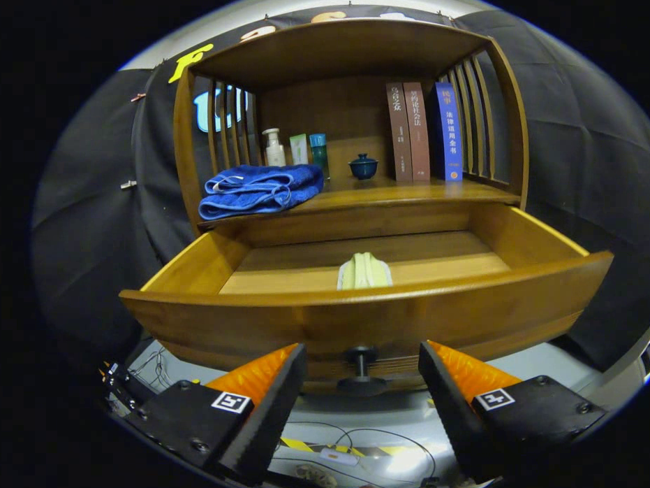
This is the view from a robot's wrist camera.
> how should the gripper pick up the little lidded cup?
gently around the body, keeping it upright
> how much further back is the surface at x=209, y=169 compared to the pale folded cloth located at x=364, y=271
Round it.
0.66m.
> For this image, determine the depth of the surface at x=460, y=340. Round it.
0.14m.
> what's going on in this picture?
a two-fingered gripper is in front of a wooden shelf unit with an open drawer, with some books, bottles, a lidded cup and a blue towel on the shelf above.
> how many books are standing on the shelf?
there are three books standing on the shelf.
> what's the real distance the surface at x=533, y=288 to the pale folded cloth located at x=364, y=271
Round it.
0.20m.
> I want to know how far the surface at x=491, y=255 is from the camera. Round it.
0.32m.
